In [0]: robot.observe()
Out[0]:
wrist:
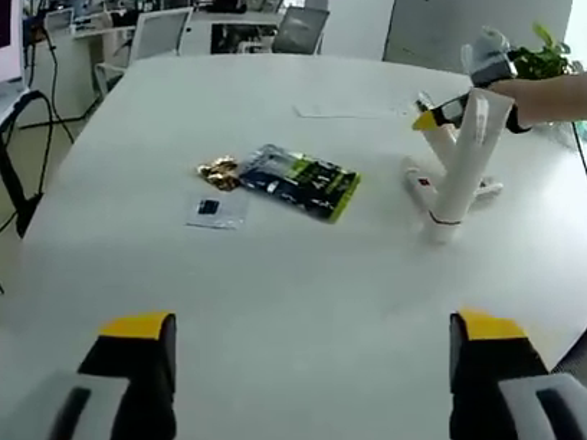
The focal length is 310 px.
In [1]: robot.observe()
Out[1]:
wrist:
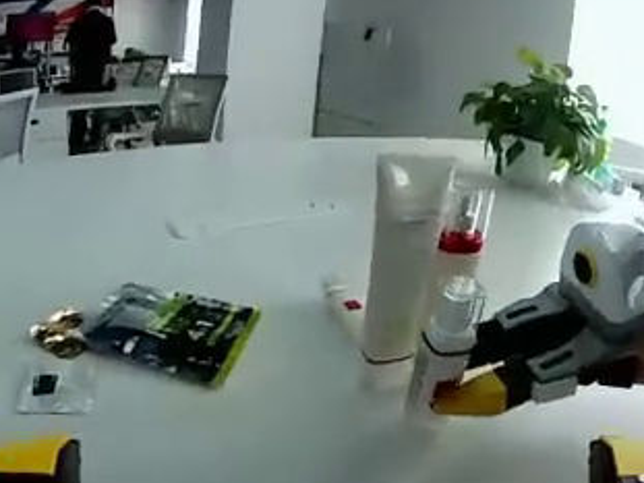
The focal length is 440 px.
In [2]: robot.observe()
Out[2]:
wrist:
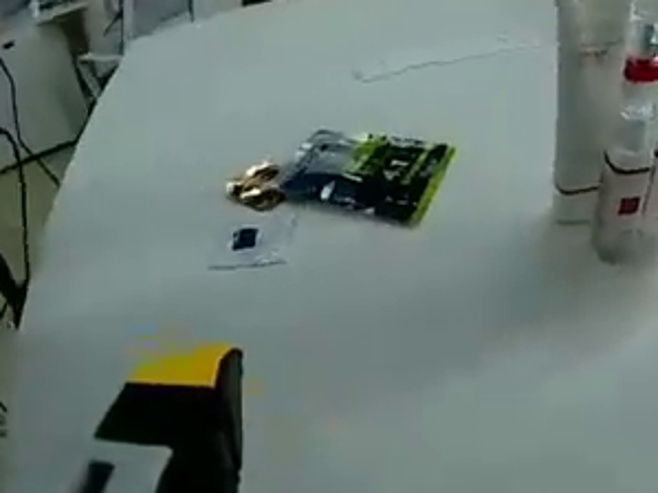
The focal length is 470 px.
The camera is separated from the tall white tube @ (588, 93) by 251 mm.
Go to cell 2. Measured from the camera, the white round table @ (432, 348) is 286 mm away.
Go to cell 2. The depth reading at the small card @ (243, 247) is 395 mm.
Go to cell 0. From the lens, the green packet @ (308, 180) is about 403 mm away.
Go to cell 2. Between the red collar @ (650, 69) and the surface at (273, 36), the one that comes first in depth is the red collar @ (650, 69).
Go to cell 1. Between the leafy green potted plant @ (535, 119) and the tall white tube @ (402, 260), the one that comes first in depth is the tall white tube.
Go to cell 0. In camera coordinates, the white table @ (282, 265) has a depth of 299 mm.
